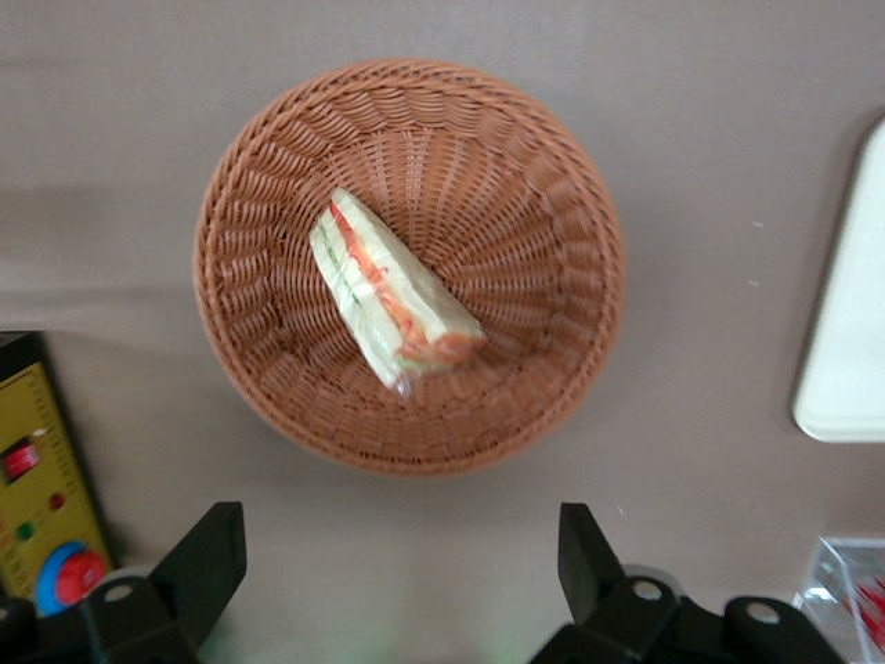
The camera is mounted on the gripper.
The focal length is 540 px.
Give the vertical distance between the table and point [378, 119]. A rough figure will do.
2 centimetres
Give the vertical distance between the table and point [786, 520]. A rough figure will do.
0 centimetres
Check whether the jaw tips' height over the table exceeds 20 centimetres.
yes
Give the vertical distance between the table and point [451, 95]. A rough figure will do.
5 centimetres
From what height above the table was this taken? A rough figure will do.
40 centimetres
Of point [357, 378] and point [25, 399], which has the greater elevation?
point [25, 399]
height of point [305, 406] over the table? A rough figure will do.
4 centimetres
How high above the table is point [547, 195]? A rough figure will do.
2 centimetres
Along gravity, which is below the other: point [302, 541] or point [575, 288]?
point [302, 541]
